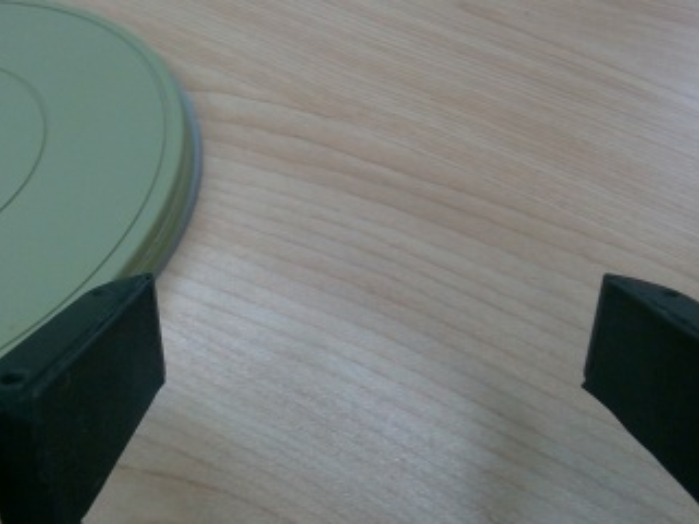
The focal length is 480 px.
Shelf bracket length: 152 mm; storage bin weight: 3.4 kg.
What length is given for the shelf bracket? 152 mm
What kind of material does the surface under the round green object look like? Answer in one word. Wood
camera to the surface at <691, 356> longer than camera to the surface at <184, 180>? Answer yes or no. No
Work out how far the point seen at <3, 173> is from the camera's viewpoint. Roughly 0.129 metres
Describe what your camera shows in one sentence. A round, pale green object with a circular line on top sits at the left on a light wood-grain surface, with your two dark gripper fingers at the lower left and right edges.
Which is closer to the camera if you compare the surface at <239, 457> and the surface at <38, 498>? The surface at <38, 498>
The surface at <143, 361> and the surface at <446, 470>: which one is nearer to the camera? The surface at <143, 361>
